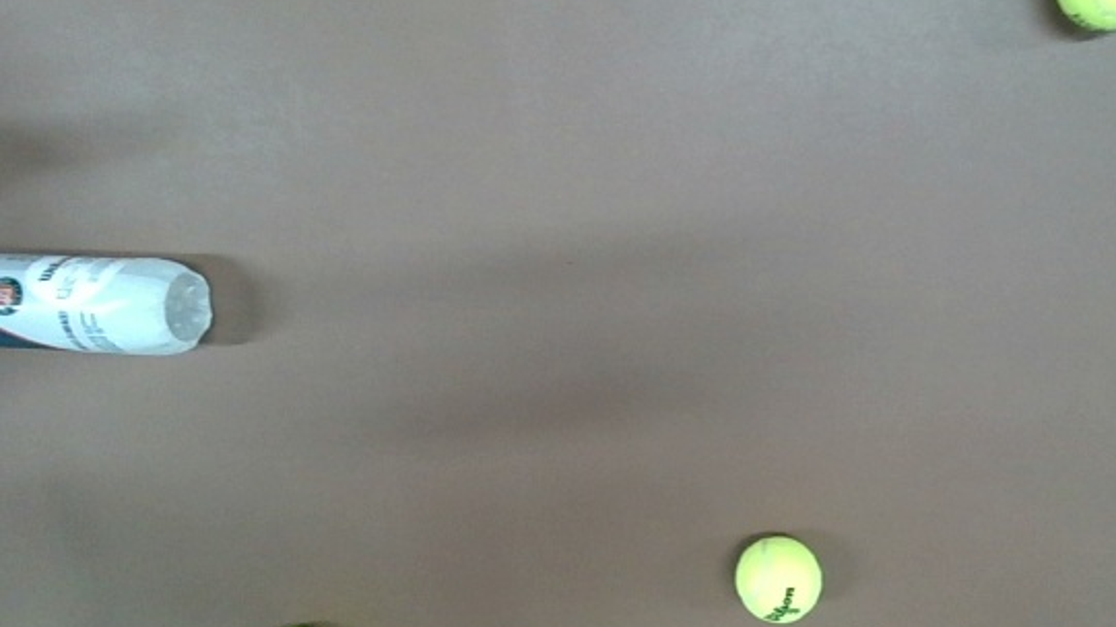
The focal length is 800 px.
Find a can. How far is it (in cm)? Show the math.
Pixel: (104, 304)
Edge pixels: (105, 351), (108, 257)
Span in pixels = sqrt((108 - 105)**2 + (351 - 257)**2) = 94 px
Real span ~ 7.1 cm
Distance from the camera = focal length * real span / span in pixels = 800 * 7.1 / 94 = 60.4 cm
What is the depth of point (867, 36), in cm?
54.9
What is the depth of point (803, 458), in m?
0.65
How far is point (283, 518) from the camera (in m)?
0.71
